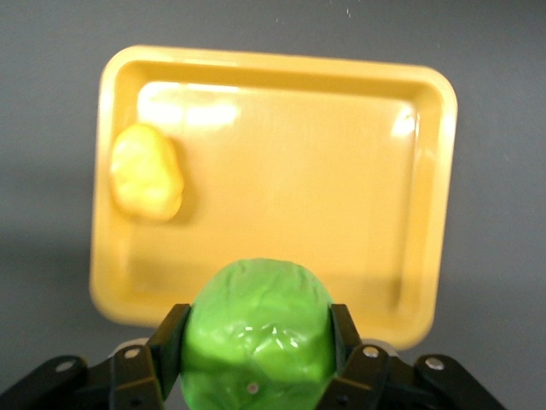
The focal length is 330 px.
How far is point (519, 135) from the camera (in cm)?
32.7
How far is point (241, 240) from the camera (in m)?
0.337
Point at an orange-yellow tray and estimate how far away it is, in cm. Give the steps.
Pixel: (316, 160)
Opposite edges: (95, 178), (445, 210)
Apparent span = √((445 - 95)² + (210 - 178)²) = 351 px
Physical span ≈ 32.3 cm
Distance = focal length × physical span / apparent span = 330 × 32.3 / 351 = 30.4 cm
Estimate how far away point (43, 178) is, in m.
0.338
